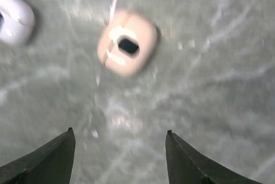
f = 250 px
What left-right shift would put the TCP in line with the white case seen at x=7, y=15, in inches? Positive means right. -4.4
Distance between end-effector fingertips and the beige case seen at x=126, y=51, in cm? 8.8
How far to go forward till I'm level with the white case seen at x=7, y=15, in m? 0.134
